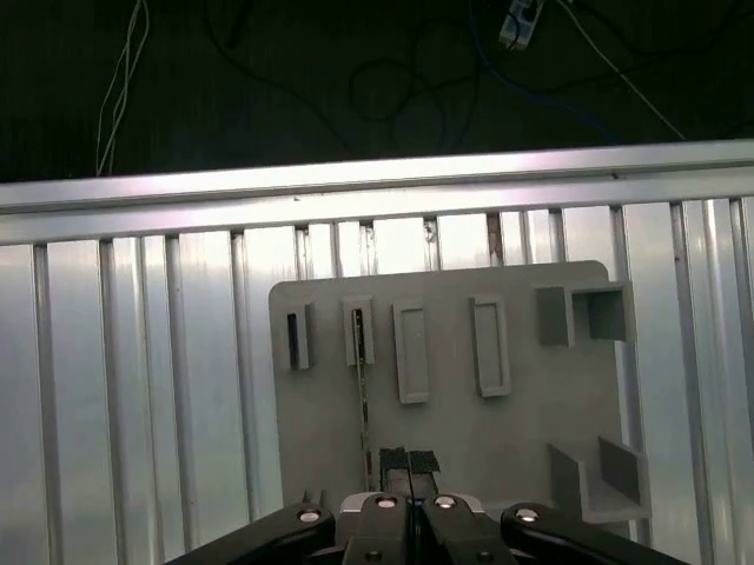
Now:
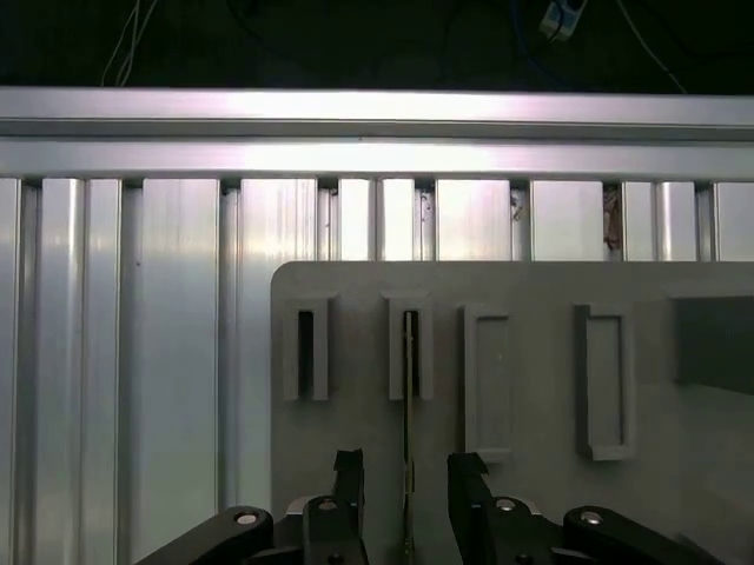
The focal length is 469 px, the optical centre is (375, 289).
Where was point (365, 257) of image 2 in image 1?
[330, 274]
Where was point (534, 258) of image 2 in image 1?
[442, 267]
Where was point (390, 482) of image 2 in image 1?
[354, 420]
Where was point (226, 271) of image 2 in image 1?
[238, 290]
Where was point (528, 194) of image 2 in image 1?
[436, 225]
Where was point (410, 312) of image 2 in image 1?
[356, 310]
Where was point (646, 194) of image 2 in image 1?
[516, 219]
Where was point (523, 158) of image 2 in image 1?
[433, 200]
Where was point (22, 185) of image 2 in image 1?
[100, 243]
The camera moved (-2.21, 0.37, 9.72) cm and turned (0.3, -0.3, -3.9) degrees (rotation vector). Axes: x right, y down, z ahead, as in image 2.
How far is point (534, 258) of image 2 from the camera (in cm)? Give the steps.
In image 1: (442, 267)
Lens distortion: small
With the camera's turn undone = (442, 267) rotated by (-0.3, 0.3, 3.9) degrees = (446, 274)
Disparity in x = 446 − 534 = -88 px
Pixels from centre = 446 − 375 = 71 px
Depth = (focal length × move right − pixels from centre × move ahead) ÷ disparity = (469 × (-2.21) − 71 × 9.72) ÷ (-88) = (-1036.49 − 690.12) ÷ (-88) = -1726.61 ÷ (-88) = 19.6 cm
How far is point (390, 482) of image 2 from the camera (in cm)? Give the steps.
In image 1: (354, 420)
Lens distortion: small
With the camera's turn undone = (354, 420) rotated by (-0.3, 0.3, 3.9) degrees = (347, 421)
Disparity in y = 421 − 482 = -61 px
Pixels from centre = 421 − 289 = 132 px
Depth = (focal length × move down − pixels from centre × move ahead) ÷ disparity = (469 × 0.37 − 132 × 9.72) ÷ (-61) = (173.53 − 1283.04) ÷ (-61) = -1109.51 ÷ (-61) = 18.2 cm
